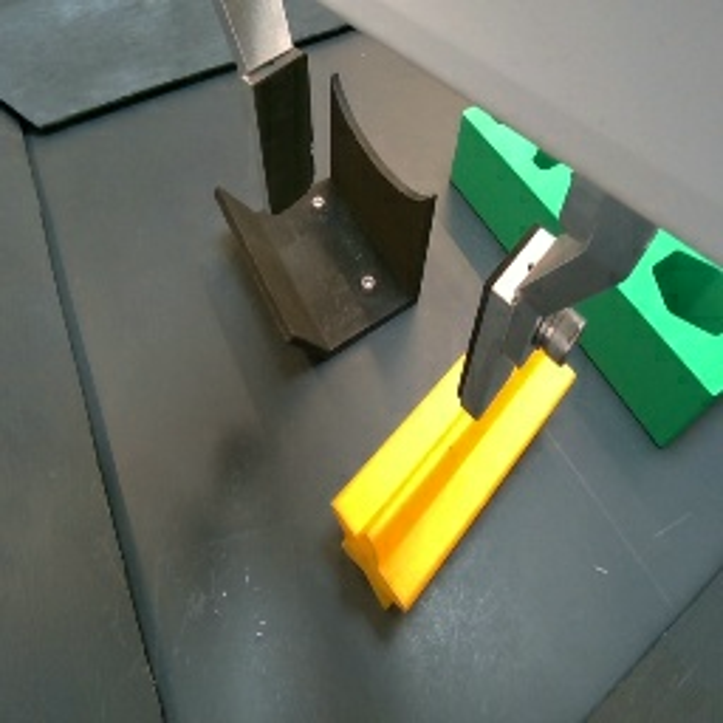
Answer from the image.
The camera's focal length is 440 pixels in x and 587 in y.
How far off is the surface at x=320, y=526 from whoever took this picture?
Roughly 254 mm from the viewpoint.
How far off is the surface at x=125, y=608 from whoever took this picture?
Roughly 219 mm from the viewpoint.
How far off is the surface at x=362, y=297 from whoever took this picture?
Roughly 321 mm from the viewpoint.
